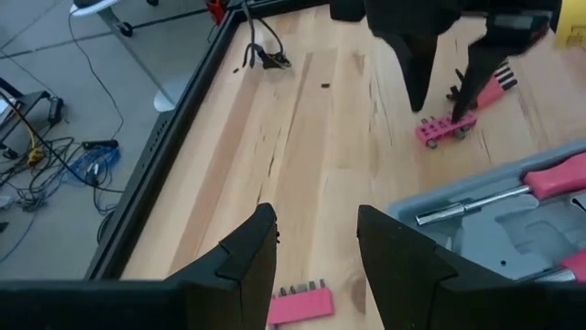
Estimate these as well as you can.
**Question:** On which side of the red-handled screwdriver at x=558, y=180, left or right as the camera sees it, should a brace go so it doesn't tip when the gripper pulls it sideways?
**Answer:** left

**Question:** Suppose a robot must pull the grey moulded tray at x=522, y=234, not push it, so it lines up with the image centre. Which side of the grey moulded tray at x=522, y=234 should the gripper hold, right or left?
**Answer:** left

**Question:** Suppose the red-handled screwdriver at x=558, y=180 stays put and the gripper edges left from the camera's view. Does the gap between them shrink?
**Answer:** no

